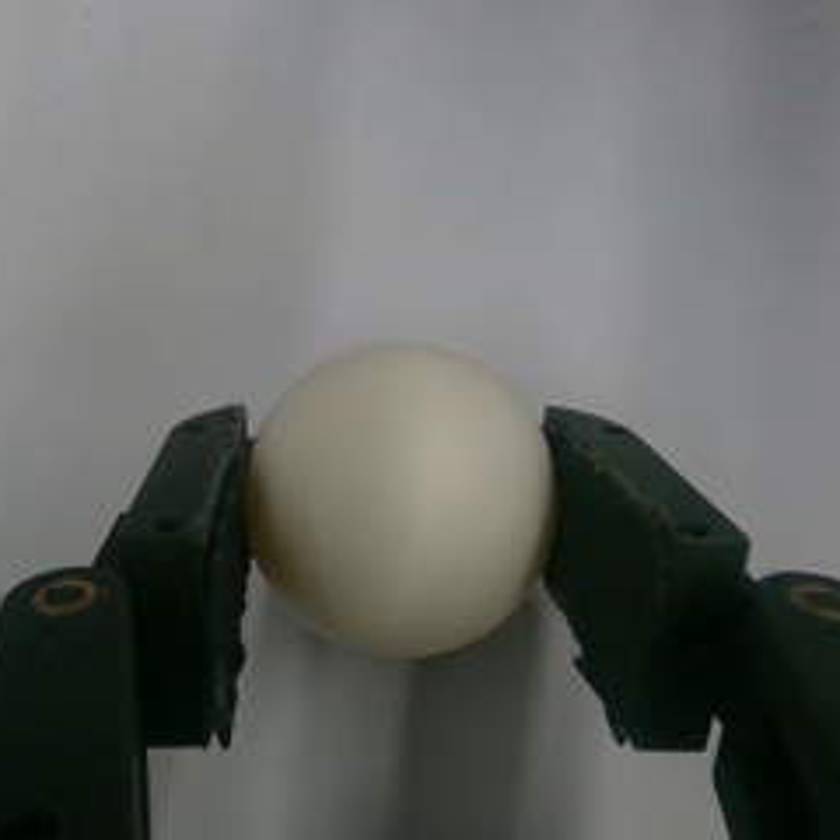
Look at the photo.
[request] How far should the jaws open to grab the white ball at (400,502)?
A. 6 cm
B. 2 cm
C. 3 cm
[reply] C
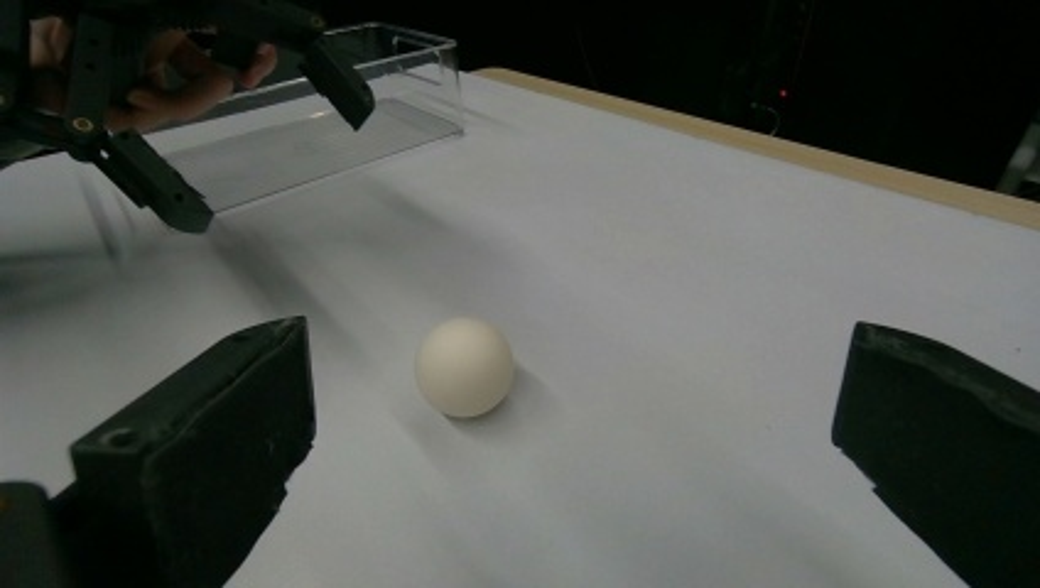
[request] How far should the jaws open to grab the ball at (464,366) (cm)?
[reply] 4 cm
